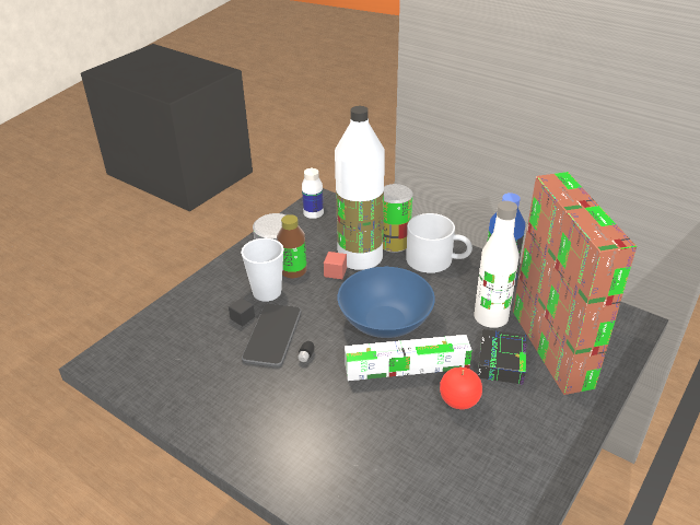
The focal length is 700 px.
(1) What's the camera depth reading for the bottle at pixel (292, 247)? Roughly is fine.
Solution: about 4 feet
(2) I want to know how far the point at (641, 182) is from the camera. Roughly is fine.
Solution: about 5 feet
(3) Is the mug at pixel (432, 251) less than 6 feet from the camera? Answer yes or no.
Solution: yes
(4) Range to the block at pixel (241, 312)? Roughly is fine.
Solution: about 4 feet
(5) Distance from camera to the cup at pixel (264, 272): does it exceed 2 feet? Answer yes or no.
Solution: yes
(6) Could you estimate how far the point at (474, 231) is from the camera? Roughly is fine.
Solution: about 6 feet
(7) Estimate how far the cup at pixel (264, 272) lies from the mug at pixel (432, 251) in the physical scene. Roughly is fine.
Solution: about 1 foot
